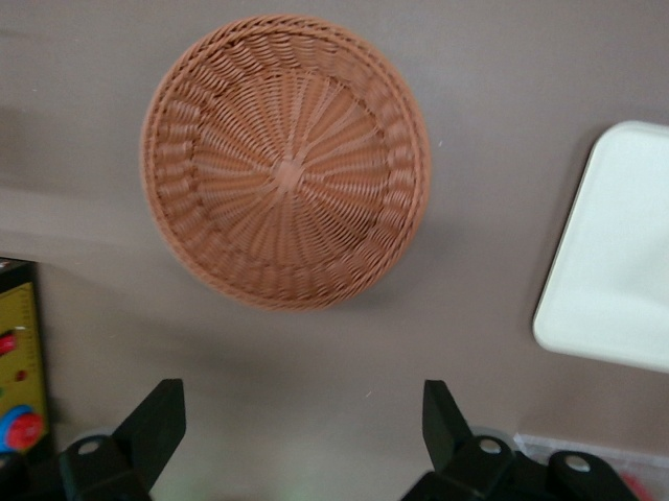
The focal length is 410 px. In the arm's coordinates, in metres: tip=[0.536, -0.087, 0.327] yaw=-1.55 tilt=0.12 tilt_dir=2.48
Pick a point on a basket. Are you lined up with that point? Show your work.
Basket: at (286, 148)
Going straight down, the gripper lands at: (344, 232)
Offset right in the image ~ -0.063 m
Offset up in the image ~ 0.094 m
Image right, in the arm's axes = (cos(yaw), sin(yaw)) = (cos(-1.55), sin(-1.55)) = (0.021, -1.000)
Image up, in the arm's axes = (-sin(yaw), cos(yaw)) = (1.000, 0.021)
Move = offset right * image right + offset up * image up = -0.063 * (0.021, -1.000) + 0.094 * (1.000, 0.021) = (0.093, 0.065) m
New position = tip + move = (0.536, -0.087) + (0.093, 0.065) = (0.629, -0.022) m
Length of the move = sqrt(0.093**2 + 0.065**2) = 0.113 m
Lined up (within 0.02 m)? 0.113 >= 0.02, so no
